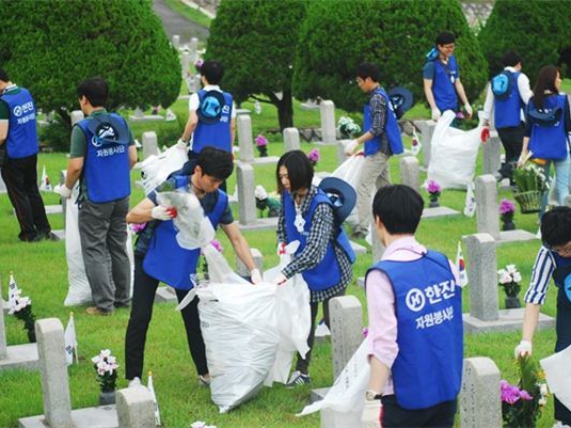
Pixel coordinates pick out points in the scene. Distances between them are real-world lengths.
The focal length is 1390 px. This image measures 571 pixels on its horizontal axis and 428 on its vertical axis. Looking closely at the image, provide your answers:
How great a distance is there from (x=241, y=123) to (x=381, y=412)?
44.5ft

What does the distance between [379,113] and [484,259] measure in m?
3.08

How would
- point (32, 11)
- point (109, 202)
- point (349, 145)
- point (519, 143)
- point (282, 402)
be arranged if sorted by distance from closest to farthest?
1. point (282, 402)
2. point (109, 202)
3. point (349, 145)
4. point (519, 143)
5. point (32, 11)

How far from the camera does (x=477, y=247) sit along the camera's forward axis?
419 inches

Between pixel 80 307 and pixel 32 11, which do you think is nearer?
pixel 80 307

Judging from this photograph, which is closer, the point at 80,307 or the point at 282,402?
the point at 282,402

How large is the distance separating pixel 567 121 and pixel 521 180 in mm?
773

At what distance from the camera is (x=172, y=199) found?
8.88 m

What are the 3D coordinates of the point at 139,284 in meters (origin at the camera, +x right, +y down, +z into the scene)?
(-0.96, 0.46, 9.16)

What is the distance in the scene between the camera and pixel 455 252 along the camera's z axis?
13678mm

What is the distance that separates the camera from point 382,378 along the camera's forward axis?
630 cm

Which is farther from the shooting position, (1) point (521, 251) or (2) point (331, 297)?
(1) point (521, 251)

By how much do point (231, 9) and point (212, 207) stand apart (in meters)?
14.6

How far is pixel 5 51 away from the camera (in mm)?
21036

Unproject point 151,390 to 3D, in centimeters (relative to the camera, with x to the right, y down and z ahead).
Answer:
(-81, 106, 842)

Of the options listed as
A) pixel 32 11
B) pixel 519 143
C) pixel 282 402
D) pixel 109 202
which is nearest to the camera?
pixel 282 402

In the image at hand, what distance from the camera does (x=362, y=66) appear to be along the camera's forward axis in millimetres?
13194

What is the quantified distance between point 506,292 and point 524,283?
964mm

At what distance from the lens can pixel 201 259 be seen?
1154cm

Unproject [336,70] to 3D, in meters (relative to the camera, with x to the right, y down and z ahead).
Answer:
(0.79, -2.22, 21.62)

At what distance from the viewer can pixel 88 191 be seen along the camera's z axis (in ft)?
37.8

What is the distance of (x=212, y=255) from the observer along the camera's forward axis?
9047mm

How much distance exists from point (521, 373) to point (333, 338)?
1150mm
